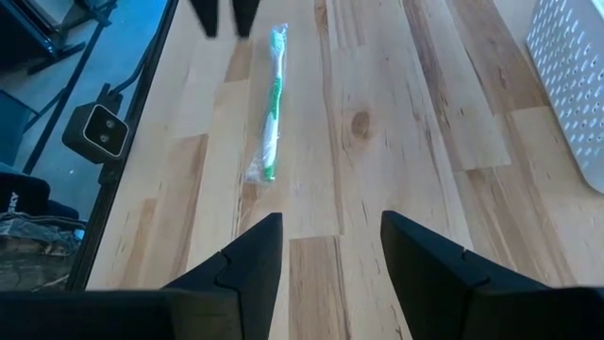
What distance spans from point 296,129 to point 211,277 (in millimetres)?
239

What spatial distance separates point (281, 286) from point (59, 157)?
1860 mm

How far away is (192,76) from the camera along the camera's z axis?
0.365m

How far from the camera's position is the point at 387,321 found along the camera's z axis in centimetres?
19.9

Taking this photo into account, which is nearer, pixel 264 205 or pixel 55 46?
pixel 264 205

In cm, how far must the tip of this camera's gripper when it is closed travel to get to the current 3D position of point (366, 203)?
13.7

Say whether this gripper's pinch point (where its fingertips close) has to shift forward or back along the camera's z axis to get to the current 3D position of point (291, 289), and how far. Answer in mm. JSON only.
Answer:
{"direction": "forward", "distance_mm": 112}

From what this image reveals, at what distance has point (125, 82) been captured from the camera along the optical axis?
356mm

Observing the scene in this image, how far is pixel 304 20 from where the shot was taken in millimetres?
371

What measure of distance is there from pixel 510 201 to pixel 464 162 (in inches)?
1.64

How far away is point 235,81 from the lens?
1.129 ft

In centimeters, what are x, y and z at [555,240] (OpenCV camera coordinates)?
(16.4, 4.7, 20.0)

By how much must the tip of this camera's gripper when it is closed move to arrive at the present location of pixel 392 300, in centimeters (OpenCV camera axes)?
(4.6, 6.9, 9.5)

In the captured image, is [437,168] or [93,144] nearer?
[437,168]

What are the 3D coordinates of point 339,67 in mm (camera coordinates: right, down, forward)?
(33, -107, 320)

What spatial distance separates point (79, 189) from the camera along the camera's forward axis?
1428 mm

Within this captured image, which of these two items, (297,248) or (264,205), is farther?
(264,205)

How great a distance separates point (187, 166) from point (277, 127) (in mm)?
97

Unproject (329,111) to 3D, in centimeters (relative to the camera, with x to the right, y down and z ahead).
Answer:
(2.1, -5.6, 29.4)

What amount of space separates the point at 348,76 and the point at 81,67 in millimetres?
2293

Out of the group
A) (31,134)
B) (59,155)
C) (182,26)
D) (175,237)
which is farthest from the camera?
(31,134)

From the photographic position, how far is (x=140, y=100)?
0.362 metres

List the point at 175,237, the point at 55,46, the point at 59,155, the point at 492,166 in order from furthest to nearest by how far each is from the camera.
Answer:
the point at 55,46 → the point at 59,155 → the point at 175,237 → the point at 492,166

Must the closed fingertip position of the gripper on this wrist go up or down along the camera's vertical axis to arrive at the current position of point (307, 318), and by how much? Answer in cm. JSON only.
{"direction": "down", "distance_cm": 8.4}

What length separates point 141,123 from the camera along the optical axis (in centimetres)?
34.5

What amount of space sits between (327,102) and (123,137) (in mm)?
219

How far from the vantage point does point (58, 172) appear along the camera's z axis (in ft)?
4.993
